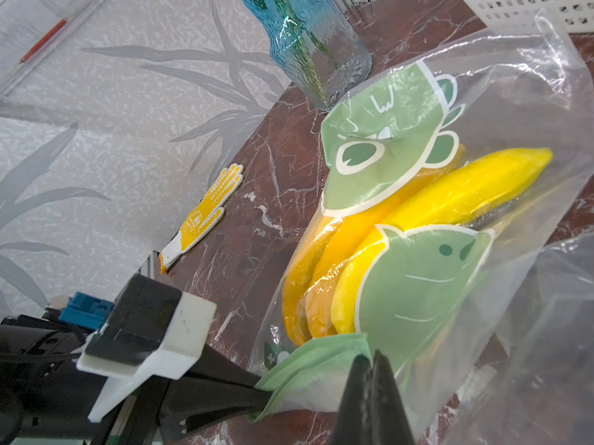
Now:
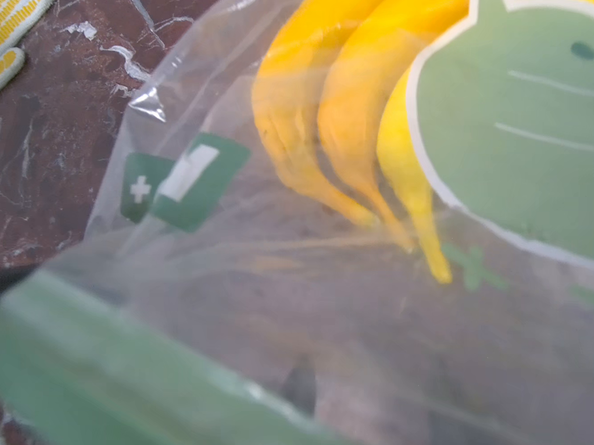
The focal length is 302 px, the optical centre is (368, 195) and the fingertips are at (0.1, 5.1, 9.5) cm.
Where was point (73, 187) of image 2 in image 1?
[225, 287]
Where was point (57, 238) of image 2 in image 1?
[213, 315]
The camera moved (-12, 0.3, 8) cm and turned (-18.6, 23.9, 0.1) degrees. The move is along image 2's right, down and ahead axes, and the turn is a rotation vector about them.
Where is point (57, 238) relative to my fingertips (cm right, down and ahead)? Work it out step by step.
Match in image 1: (213, 315)
Lens distortion: small, but non-square pixels can throw off triangulation
Depth ≈ 22.1 cm
Right of the camera ≈ -22.8 cm
Down from the camera ≈ 2.9 cm
Offset = (right, down, depth) - fingertips = (-22.8, 2.9, 22.1) - (0.1, 5.1, 9.5) = (-22.9, -2.2, 12.6) cm
If I closed now, would that point be between the fingertips? no
